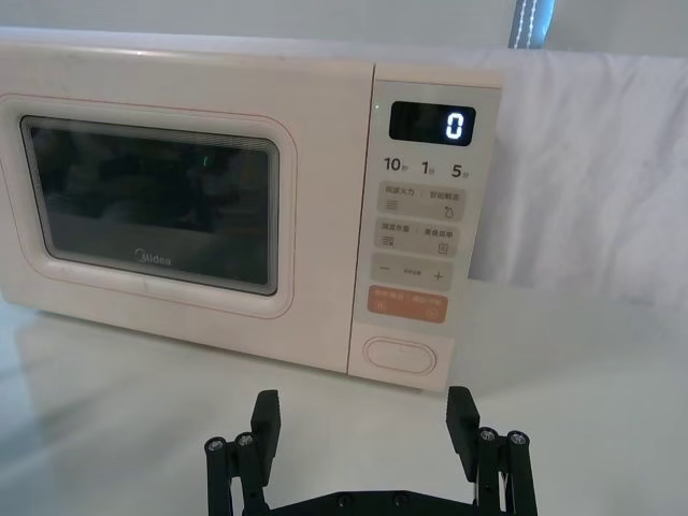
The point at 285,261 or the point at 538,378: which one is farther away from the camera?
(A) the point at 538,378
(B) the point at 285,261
(A)
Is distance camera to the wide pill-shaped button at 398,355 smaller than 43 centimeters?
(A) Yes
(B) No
(A)
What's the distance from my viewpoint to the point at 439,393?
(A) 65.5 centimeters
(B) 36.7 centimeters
(B)
